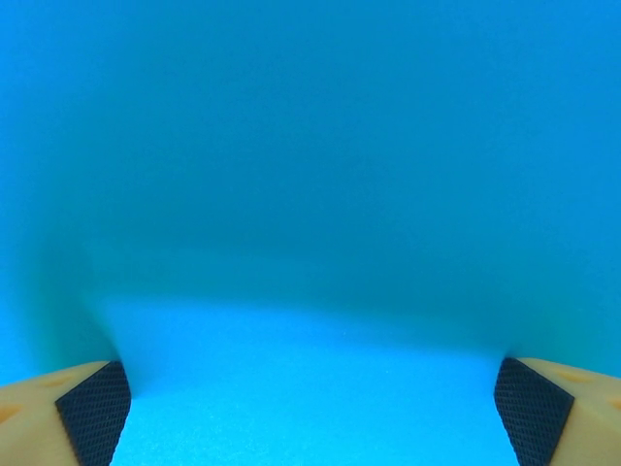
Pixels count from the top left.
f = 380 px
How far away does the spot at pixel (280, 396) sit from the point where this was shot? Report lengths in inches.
3.7
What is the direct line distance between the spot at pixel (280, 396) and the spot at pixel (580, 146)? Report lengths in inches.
3.3
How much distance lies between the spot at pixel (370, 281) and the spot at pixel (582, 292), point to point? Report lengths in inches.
1.8
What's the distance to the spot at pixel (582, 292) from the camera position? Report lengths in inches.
3.2
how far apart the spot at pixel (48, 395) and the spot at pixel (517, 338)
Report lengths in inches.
3.9
